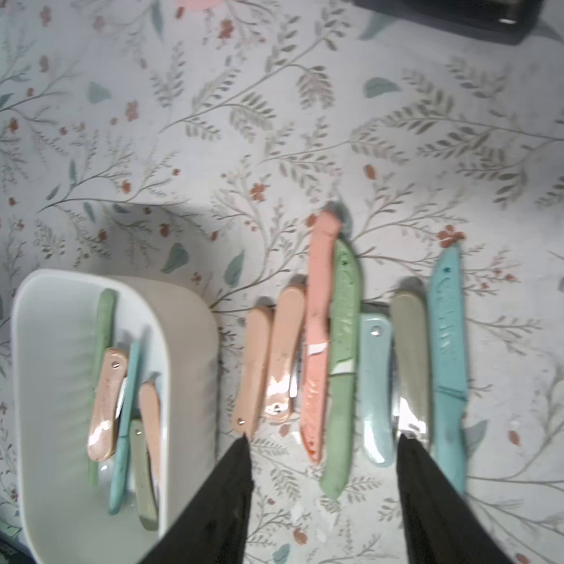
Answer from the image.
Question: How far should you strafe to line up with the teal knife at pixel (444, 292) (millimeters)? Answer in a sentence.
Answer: It's 71 mm right.

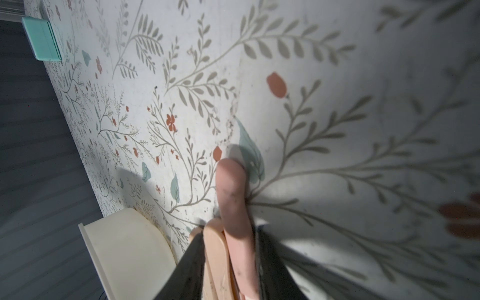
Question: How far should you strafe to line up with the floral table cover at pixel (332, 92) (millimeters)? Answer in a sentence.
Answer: It's 32 mm right.

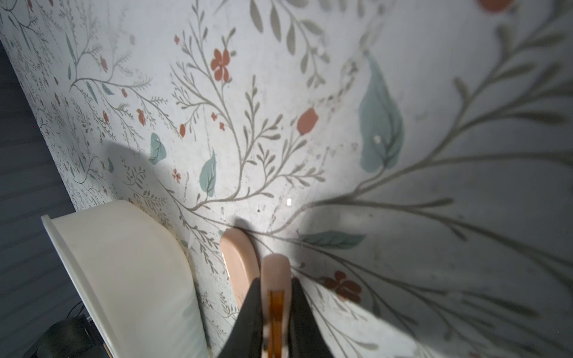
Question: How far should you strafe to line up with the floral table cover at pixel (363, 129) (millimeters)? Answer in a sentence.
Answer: It's 27 mm right.

